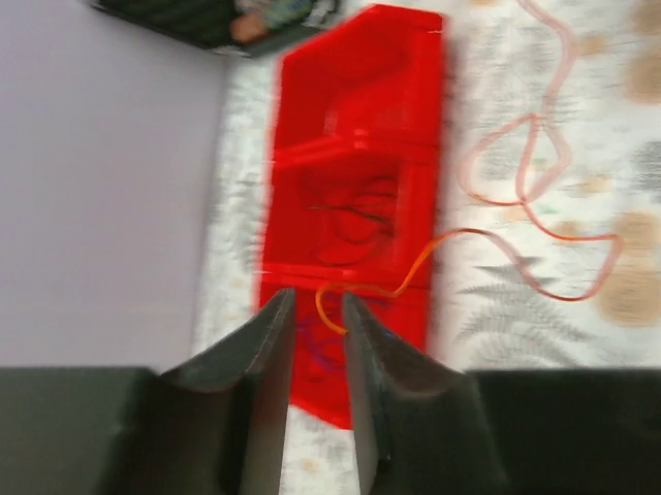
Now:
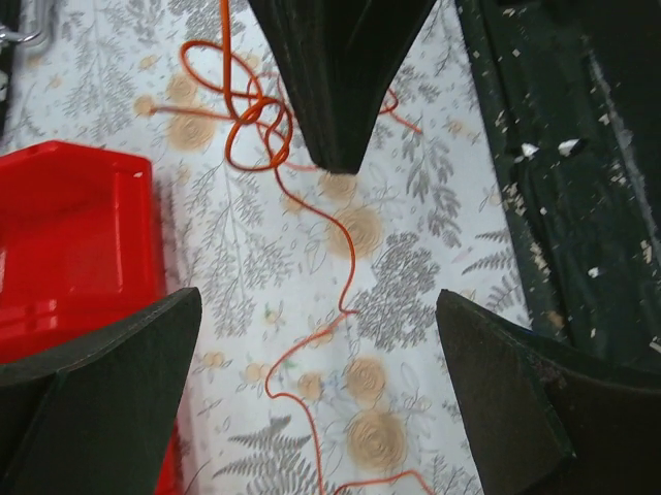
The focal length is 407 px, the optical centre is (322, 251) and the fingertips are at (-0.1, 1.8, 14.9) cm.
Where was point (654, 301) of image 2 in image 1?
out of view
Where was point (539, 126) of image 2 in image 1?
out of view
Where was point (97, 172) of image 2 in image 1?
[402, 31]
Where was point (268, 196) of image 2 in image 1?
[559, 42]
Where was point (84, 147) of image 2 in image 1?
[395, 8]
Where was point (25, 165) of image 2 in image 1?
[354, 27]
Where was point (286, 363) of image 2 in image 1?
[548, 209]
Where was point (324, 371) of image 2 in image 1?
[587, 221]
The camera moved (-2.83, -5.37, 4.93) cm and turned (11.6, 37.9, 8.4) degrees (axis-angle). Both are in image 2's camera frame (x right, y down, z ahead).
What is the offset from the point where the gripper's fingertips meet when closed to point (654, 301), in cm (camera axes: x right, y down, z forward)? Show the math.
Same point in image 1: out of view, so can't triangulate
Depth ≈ 26.0 cm
Right of the camera ≈ 21.6 cm
Down from the camera ≈ 3.3 cm
Offset = (right, down, depth) − fingertips = (21.6, 3.3, 26.0) − (-0.1, 1.8, 14.9) = (21.7, 1.5, 11.1) cm
Would closing now pinch that exact spot? no
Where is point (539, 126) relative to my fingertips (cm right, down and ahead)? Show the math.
Same point in image 1: out of view, so can't triangulate
Depth ≈ 29.7 cm
Right of the camera ≈ 16.1 cm
Down from the camera ≈ -9.3 cm
Offset = (right, down, depth) − fingertips = (16.1, -9.3, 29.7) − (-0.1, 1.8, 14.9) = (16.2, -11.1, 14.8) cm
Would closing now pinch that exact spot? no
